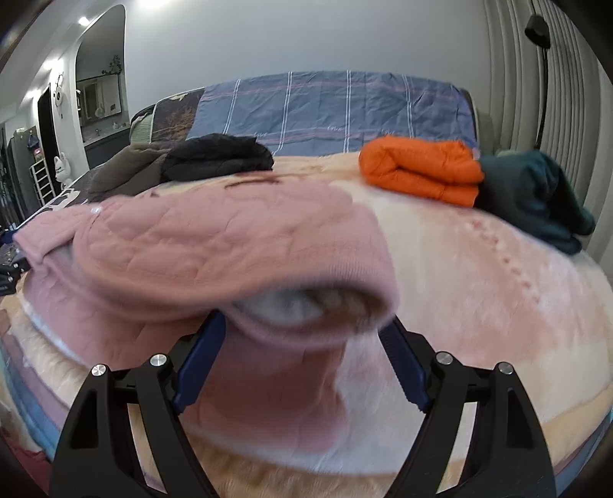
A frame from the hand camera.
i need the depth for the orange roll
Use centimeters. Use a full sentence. The z-distance from the camera to the orange roll is 32.3 cm.
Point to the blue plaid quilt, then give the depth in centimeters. (325, 111), 96.8 cm
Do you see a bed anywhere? Yes.
